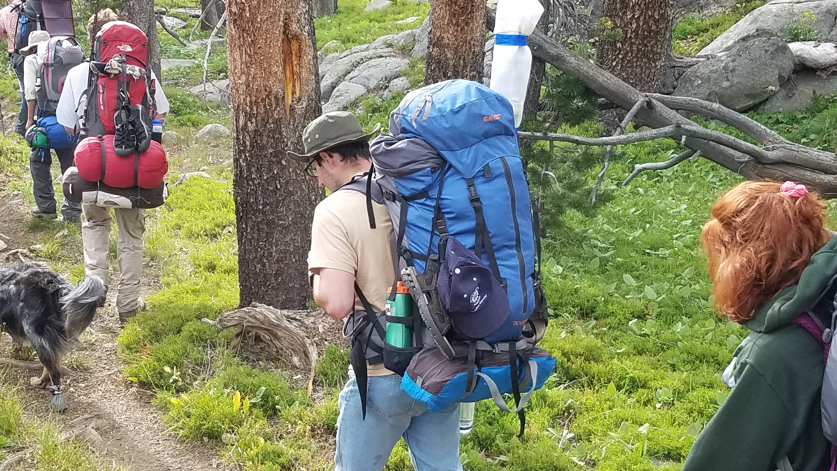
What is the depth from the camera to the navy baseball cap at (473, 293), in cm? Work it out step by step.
Edge pixels: (444, 236), (492, 333)
Real span parallel to the image plane ≈ 37.8 cm
Span in the image = √((492 − 444)² + (333 − 236)²) = 108 px
Focal length ≈ 1000 px
Depth = focal length × real span ÷ span in the image = 1000 × 37.8 ÷ 108 = 350.0 cm
